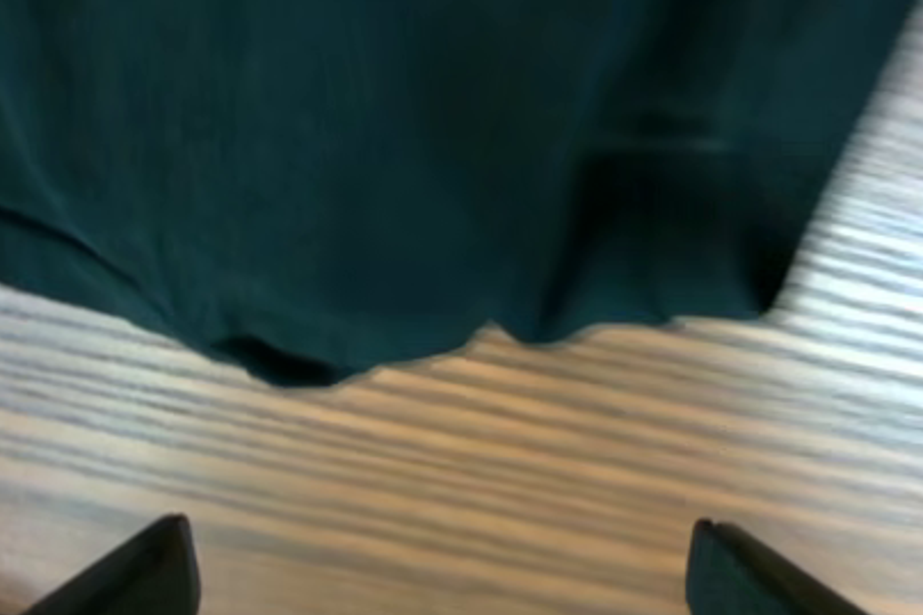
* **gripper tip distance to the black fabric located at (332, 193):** 5.8 centimetres
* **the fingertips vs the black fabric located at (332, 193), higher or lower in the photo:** lower
